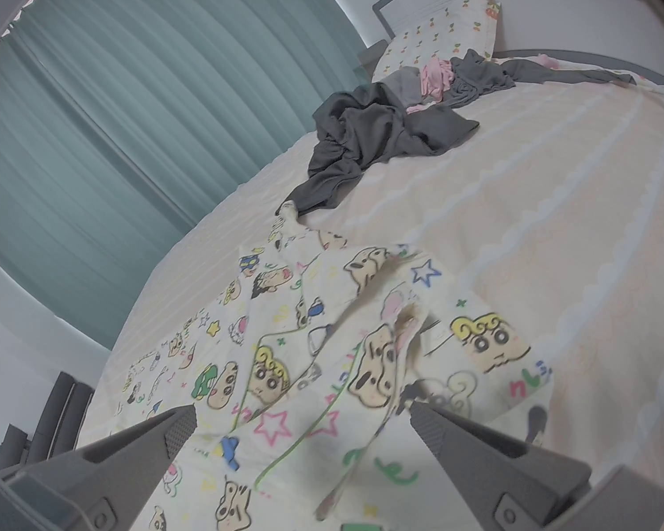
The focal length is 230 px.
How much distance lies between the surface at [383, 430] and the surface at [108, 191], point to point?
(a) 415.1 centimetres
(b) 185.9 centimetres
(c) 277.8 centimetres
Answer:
b
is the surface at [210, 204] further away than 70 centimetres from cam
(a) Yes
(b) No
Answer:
a
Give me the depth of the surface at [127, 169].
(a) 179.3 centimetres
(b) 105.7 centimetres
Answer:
b
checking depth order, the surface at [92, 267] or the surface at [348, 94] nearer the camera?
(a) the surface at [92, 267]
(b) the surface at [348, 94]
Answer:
b
